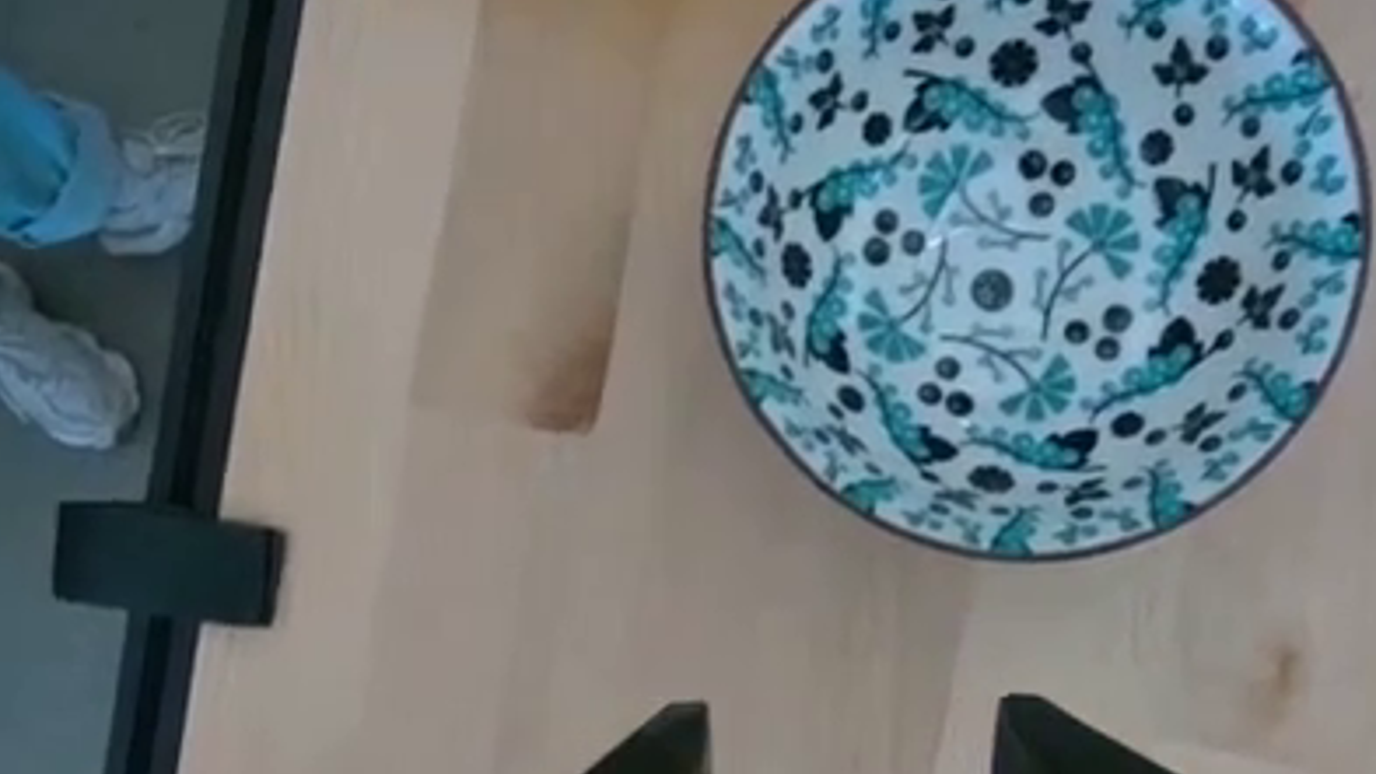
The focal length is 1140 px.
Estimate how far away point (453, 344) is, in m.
0.28
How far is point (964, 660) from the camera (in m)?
0.27
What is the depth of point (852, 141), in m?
0.24
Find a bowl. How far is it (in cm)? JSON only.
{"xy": [1034, 204], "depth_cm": 24.9}
